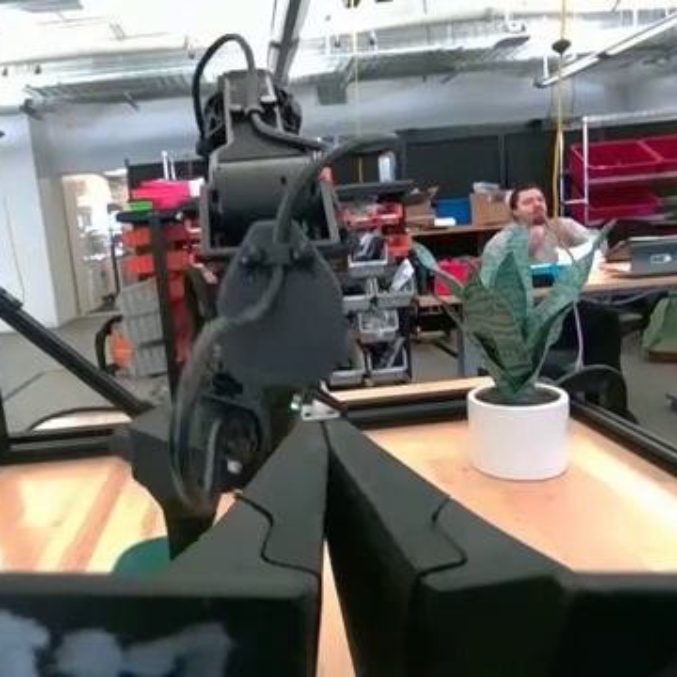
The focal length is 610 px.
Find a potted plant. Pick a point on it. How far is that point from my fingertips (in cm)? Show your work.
Where the fingertips would meet: pixel (318, 444), depth ≈ 10.9 cm
Potted plant: pixel (518, 407), depth ≈ 60.3 cm
Ahead = object depth - fingertip depth = 60.3 - 10.9 = 49.4 cm
Right of the fingertips ≈ 24.5 cm
Down from the fingertips ≈ 4.8 cm
Distance = √(ahead² + right² + down²) = √(49.4² + 24.5² + 4.8²) = 55.4 cm
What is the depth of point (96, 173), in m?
4.881
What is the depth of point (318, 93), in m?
4.600
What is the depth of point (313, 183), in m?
0.360
